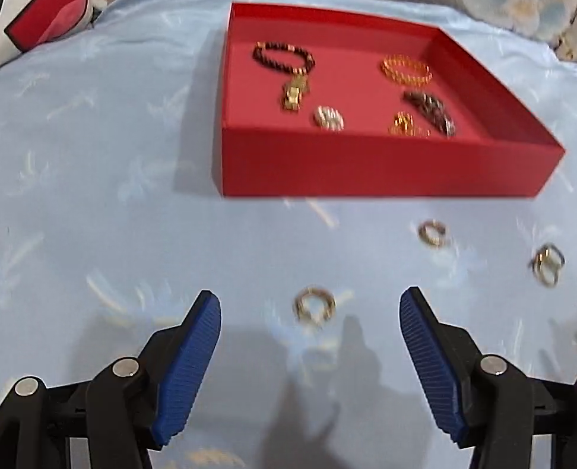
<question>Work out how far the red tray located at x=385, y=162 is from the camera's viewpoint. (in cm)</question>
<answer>19.6 cm.</answer>
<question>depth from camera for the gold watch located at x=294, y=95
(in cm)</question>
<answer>27.2 cm.</answer>
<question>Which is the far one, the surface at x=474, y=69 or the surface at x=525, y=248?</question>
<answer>The surface at x=474, y=69.</answer>
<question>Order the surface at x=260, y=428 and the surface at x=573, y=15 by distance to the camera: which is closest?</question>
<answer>The surface at x=260, y=428.</answer>
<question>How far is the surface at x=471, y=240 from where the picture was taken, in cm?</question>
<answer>20.5 cm.</answer>
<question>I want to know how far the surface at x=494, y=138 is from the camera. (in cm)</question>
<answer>28.6 cm.</answer>
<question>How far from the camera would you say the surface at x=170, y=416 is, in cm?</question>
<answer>7.1 cm.</answer>
